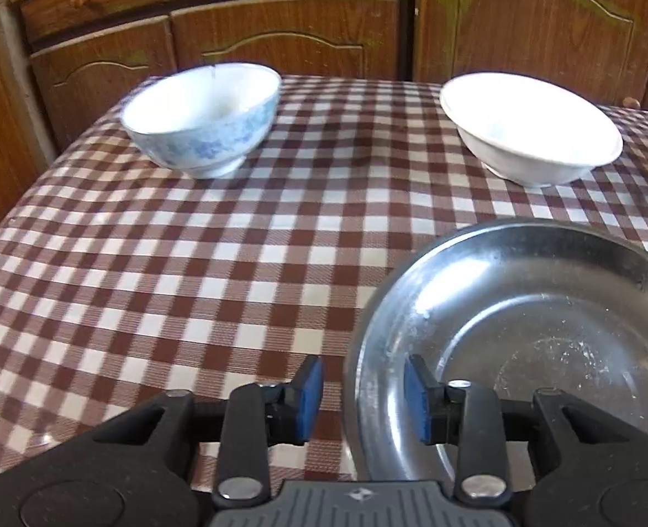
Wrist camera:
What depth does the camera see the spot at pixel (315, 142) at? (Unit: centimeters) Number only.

34.8

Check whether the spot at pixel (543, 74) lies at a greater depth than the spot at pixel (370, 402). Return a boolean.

true

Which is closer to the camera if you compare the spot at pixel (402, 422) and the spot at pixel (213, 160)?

spot at pixel (402, 422)

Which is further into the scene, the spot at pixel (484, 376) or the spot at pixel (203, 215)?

spot at pixel (203, 215)

